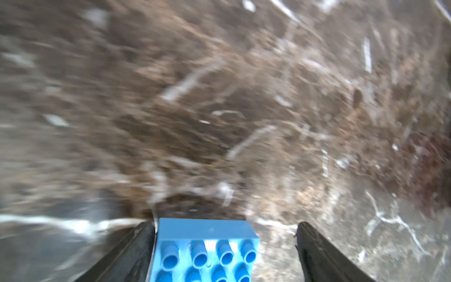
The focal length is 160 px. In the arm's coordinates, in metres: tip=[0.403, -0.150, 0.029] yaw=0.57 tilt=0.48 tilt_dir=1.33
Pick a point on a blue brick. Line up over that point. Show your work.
Blue brick: at (204, 248)
Going straight down, the gripper lands at: (217, 218)
Gap right in the picture ≈ -0.013 m
Gap up in the picture ≈ -0.005 m
Picture right, in the arm's axes = (cos(yaw), sin(yaw)) = (cos(0.57), sin(0.57)) = (0.842, 0.540)
Picture up, in the arm's axes = (-sin(yaw), cos(yaw)) = (-0.540, 0.842)
Move = gap right * picture right + gap up * picture up = -0.013 * (0.842, 0.540) + (-0.005) * (-0.540, 0.842) = (-0.008, -0.011) m
Goal = tip + move = (0.403, -0.150) + (-0.008, -0.011) = (0.395, -0.161) m
Length of the move = sqrt((-0.008)^2 + (-0.011)^2) = 0.014 m
Lined up before moving (within 0.02 m)? 0.014 < 0.02, so yes
